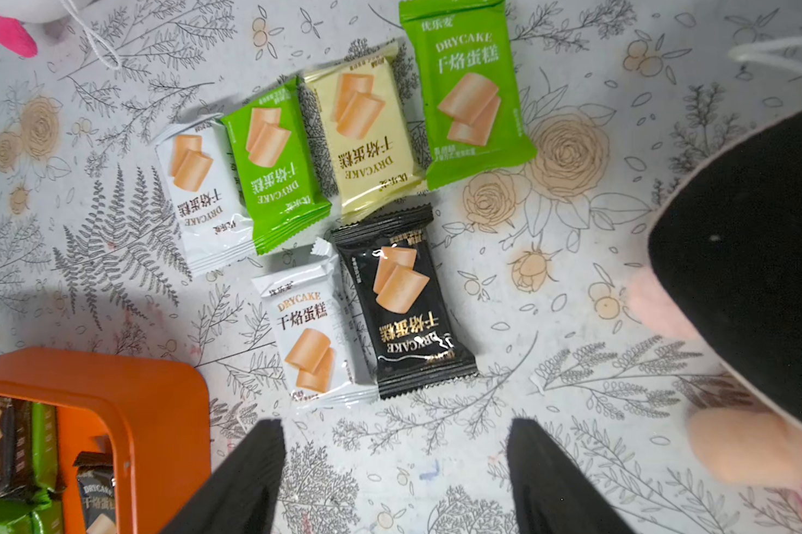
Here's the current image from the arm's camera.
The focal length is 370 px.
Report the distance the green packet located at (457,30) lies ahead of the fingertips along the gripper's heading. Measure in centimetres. 13.3cm
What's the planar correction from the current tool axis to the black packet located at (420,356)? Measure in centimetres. 1.1cm to the right and 4.7cm down
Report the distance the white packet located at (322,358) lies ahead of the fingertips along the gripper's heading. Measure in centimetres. 8.6cm
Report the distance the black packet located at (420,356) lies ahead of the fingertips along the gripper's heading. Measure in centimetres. 7.6cm
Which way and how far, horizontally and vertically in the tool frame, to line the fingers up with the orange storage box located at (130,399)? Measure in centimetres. 14.4cm to the left and 7.6cm down
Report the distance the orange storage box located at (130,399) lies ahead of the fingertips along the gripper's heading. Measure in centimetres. 7.5cm
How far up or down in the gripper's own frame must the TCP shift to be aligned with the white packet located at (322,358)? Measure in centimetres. 5.9cm down
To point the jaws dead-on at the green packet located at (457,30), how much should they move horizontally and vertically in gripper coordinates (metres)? 0.027m to the right and 0.090m up
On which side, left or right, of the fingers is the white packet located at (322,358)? left
